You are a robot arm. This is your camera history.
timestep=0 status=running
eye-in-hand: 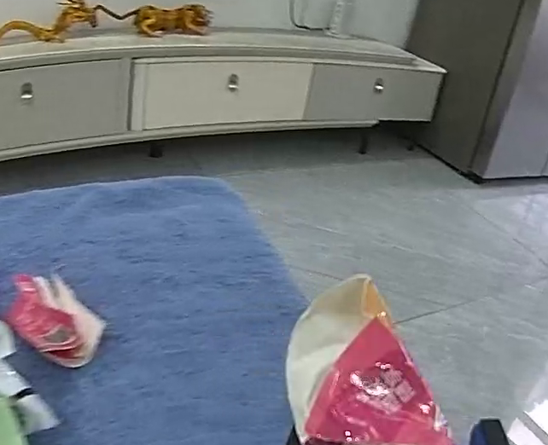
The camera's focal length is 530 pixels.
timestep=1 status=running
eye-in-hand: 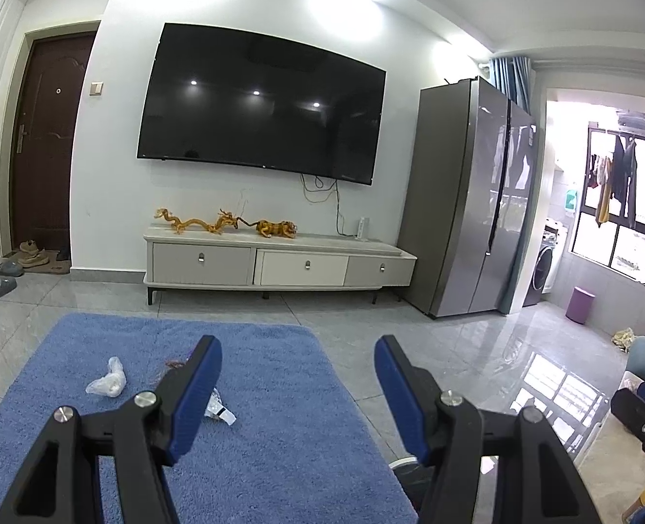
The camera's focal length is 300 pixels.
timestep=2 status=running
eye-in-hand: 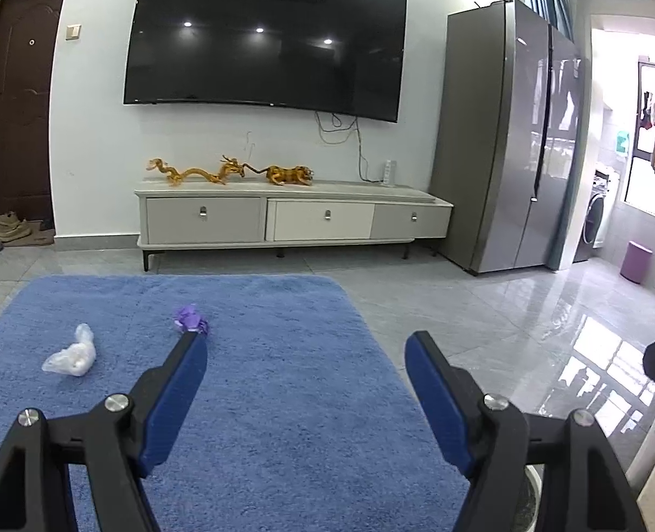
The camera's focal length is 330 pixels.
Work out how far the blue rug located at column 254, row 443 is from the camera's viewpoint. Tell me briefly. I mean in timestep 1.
35.0 cm, roughly.
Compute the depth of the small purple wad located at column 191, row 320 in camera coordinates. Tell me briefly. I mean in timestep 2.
About 39.5 cm.
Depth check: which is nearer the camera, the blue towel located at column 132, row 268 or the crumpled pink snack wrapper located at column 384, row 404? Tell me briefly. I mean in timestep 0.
The crumpled pink snack wrapper, by the look of it.
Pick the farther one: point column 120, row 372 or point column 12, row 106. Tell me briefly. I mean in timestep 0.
Farther: point column 12, row 106
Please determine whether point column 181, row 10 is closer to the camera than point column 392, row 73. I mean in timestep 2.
Yes.
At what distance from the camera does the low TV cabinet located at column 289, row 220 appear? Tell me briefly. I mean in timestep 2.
Roughly 168.5 cm from the viewpoint.
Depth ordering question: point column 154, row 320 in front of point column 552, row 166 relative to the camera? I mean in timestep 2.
Yes.
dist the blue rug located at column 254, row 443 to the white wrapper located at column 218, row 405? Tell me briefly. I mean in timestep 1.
approx 7.4 cm
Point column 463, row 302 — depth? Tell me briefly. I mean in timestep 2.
Looks like 163.5 cm.
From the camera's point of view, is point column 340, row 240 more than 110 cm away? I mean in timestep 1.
Yes.
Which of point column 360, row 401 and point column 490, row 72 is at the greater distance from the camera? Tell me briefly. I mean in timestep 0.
That's point column 490, row 72.
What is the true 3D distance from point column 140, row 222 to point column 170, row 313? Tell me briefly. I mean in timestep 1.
Straight line: 62.4 cm.
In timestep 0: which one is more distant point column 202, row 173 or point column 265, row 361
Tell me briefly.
Point column 202, row 173 is further away.
